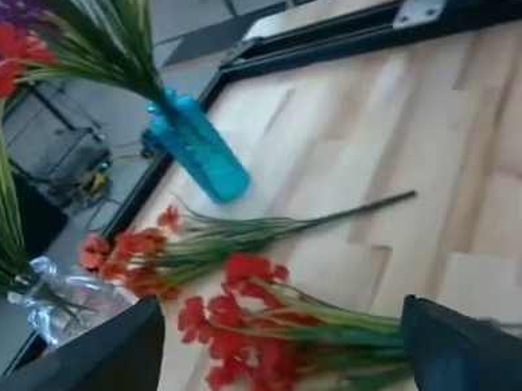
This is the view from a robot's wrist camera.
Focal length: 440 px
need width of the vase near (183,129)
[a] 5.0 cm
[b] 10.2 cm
[a]
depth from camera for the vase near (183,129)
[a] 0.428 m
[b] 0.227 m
[a]
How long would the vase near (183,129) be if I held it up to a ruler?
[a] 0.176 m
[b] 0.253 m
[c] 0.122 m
[c]
